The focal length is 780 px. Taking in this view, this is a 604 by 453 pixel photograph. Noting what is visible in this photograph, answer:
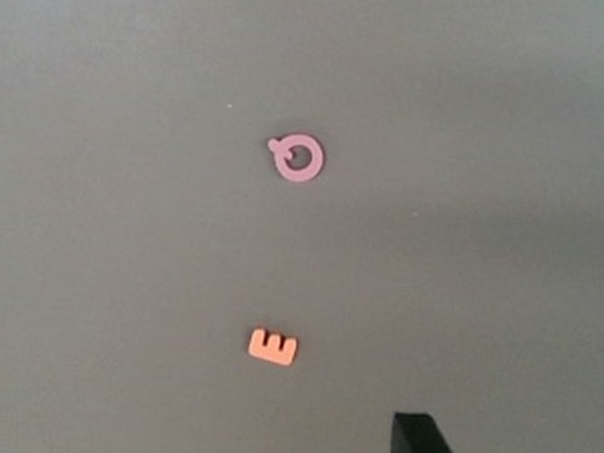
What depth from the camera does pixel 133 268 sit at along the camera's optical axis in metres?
0.559

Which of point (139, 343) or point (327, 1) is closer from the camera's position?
point (327, 1)

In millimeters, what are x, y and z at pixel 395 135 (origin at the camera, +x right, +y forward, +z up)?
(62, 540, 62)

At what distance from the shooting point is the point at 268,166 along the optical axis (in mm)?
543

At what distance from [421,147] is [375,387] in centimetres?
17.7

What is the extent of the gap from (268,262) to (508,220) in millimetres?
167

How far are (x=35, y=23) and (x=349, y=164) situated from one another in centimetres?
23.9

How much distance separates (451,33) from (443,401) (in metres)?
0.261

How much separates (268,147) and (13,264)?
0.207 metres

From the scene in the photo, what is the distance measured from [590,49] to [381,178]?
0.160 m

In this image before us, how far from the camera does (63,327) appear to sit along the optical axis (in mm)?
569

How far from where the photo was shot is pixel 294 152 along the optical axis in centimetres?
53.9

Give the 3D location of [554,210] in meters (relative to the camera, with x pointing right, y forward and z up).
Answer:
(0.170, 0.554, 0.012)

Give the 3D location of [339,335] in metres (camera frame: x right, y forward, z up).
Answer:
(0.025, 0.574, -0.077)

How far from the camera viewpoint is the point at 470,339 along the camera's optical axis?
0.576 metres

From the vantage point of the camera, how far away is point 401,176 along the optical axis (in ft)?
1.794

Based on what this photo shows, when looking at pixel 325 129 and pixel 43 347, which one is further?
pixel 43 347

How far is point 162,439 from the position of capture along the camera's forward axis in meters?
0.592

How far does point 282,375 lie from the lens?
581 mm

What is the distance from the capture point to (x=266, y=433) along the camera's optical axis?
592 millimetres

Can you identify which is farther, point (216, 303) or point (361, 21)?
point (216, 303)
